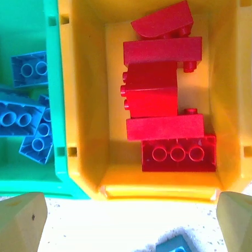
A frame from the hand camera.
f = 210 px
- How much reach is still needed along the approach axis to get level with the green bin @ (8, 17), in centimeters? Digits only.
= 14.3
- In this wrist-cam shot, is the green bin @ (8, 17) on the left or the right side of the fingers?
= left
